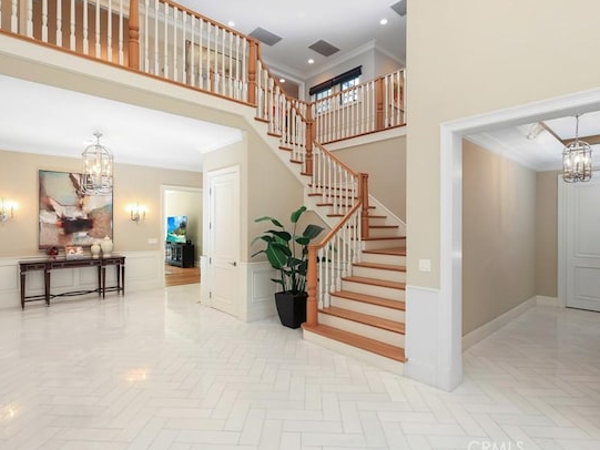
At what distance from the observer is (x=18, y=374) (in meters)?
3.04

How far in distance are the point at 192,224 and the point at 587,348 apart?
10.3 metres

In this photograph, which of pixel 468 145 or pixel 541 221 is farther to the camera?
pixel 541 221

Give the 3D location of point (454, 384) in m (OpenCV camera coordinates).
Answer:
(1.36, 1.41, 2.97)

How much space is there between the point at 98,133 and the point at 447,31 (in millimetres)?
4860

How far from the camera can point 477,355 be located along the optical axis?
373 centimetres

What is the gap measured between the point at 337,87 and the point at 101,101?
275 inches

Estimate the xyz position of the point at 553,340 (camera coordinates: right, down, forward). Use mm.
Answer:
(3171, 1450, 4227)

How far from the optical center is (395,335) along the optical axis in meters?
3.51

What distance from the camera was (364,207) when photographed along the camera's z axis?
5.04 meters

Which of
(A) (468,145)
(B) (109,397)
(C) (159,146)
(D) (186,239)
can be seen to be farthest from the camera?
(D) (186,239)

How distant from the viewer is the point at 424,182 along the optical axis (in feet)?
10.0

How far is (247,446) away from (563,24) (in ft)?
11.8

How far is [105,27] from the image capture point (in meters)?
6.73

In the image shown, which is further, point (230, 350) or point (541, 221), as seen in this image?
point (541, 221)

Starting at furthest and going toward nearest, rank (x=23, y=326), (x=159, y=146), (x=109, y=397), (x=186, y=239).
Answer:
(x=186, y=239) > (x=159, y=146) > (x=23, y=326) > (x=109, y=397)

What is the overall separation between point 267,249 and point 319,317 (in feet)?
3.84

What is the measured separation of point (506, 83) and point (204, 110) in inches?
138

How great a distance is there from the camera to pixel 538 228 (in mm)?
6176

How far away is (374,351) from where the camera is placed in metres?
3.39

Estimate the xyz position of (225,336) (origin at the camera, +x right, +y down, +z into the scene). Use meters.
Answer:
(-0.98, 1.46, 4.24)

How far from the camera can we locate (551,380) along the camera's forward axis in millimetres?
3155
